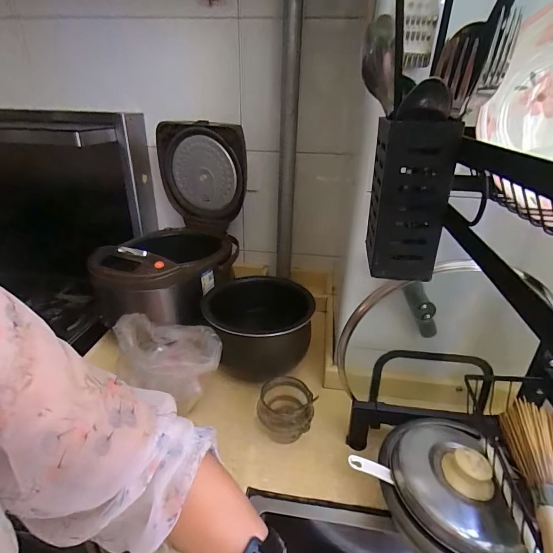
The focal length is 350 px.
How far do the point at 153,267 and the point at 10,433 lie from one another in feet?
1.65

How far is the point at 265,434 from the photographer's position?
61.2 cm

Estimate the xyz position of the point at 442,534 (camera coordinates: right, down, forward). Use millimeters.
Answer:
(187, 290, 394)

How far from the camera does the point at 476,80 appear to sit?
0.22m

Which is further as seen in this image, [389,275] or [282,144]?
[282,144]

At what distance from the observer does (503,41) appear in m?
0.21

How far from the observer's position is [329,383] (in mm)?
713

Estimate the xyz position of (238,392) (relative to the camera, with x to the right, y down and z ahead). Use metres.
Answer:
(-0.075, 0.230, 0.692)

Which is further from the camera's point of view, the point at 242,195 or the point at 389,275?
the point at 242,195

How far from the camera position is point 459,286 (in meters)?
0.61

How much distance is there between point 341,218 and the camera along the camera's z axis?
118.9 cm

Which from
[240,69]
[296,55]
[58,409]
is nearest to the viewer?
[58,409]

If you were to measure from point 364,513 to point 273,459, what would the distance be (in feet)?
0.51

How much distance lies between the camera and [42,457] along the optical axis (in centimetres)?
23.8

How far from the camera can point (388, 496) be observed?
0.45m

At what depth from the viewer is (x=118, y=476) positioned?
0.902ft

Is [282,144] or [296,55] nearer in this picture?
[282,144]

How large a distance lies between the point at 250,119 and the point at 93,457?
4.364 feet

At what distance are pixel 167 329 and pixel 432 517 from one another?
53.6 cm

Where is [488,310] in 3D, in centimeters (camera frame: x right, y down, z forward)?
(37.0, 5.9, 61.1)

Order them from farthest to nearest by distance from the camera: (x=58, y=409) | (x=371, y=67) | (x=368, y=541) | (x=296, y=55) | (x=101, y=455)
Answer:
(x=296, y=55) > (x=368, y=541) > (x=371, y=67) > (x=101, y=455) > (x=58, y=409)

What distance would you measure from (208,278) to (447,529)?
0.61 m

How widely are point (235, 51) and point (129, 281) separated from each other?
0.78 m
